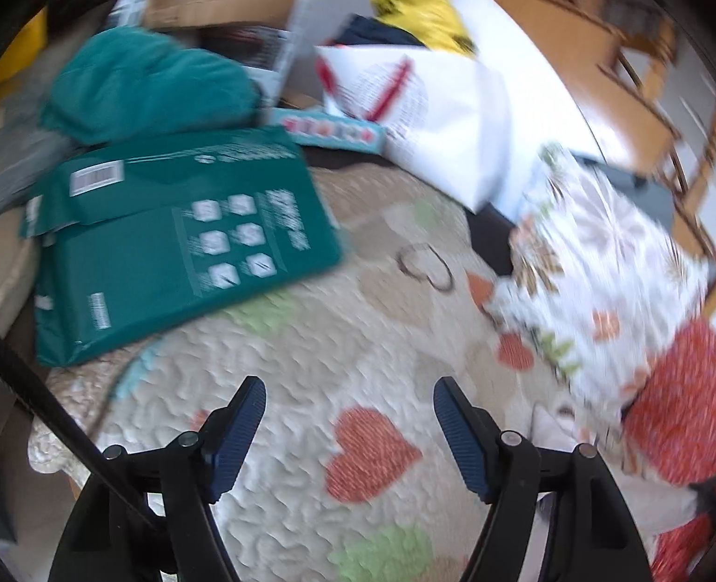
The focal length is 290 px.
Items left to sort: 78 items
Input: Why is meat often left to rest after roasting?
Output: Resting helps the meat keep its juices when it is cut.
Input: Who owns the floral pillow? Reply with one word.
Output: Unknown
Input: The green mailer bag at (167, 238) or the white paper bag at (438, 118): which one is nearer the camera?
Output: The green mailer bag.
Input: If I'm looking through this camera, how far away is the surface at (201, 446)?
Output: 2.5 inches.
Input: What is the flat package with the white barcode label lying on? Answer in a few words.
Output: A quilted bedspread with hearts
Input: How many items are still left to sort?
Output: There are 78 items left to sort.
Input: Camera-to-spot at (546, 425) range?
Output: 12.7 inches.
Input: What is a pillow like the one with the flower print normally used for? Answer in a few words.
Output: Resting your head
